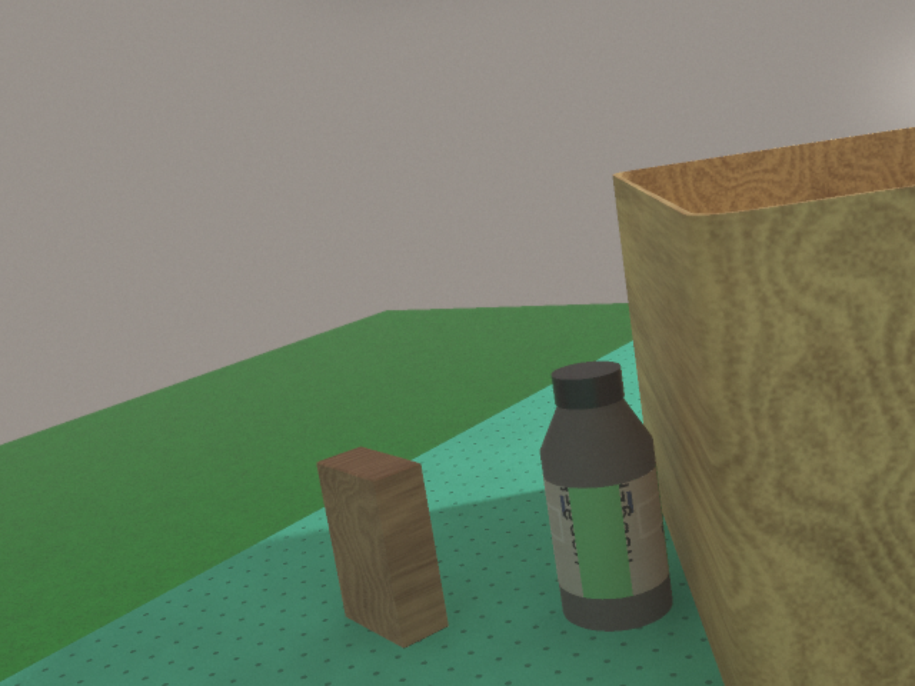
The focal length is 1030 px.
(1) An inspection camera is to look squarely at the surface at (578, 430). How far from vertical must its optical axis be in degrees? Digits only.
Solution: 62
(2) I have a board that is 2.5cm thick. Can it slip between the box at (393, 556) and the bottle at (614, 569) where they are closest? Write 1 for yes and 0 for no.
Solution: 1
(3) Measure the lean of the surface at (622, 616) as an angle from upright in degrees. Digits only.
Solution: 0
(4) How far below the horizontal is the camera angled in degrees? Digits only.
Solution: 11
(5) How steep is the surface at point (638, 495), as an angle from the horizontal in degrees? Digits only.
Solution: 90
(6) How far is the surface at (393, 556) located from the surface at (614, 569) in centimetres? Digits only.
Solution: 9.4
